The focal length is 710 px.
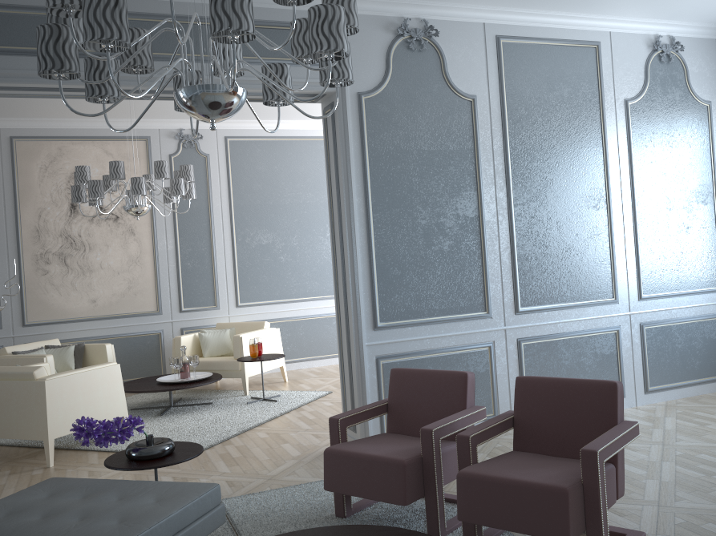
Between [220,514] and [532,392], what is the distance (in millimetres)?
1347

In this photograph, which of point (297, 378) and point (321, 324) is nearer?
point (297, 378)

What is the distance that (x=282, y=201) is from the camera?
25.8ft

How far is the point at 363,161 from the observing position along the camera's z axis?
4.28 metres

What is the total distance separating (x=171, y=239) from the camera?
744 centimetres

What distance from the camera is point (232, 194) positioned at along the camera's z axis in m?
7.65

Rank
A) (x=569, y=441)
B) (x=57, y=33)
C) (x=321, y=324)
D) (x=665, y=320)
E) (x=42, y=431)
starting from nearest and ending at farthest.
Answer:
1. (x=57, y=33)
2. (x=569, y=441)
3. (x=42, y=431)
4. (x=665, y=320)
5. (x=321, y=324)

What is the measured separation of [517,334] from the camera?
465cm

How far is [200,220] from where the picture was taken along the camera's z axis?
754cm

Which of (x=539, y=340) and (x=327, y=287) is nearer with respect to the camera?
(x=539, y=340)

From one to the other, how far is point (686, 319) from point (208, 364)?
4100mm

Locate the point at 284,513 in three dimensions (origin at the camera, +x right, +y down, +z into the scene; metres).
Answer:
(-0.34, 1.15, 3.37)

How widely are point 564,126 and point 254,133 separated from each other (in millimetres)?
3924

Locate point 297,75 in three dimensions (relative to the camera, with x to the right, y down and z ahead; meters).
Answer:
(-0.36, -1.13, 4.15)

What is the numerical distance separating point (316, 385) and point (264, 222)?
200cm

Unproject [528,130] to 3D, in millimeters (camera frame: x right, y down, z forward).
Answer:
(1141, -922, 4703)

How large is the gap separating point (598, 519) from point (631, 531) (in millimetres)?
470

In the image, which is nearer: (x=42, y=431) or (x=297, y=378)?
(x=42, y=431)

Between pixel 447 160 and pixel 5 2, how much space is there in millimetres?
2594

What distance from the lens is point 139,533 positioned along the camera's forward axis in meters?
2.27

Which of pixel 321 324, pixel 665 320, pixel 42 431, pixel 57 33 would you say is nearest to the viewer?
pixel 57 33

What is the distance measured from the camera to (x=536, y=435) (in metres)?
2.95

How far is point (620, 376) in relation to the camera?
194 inches
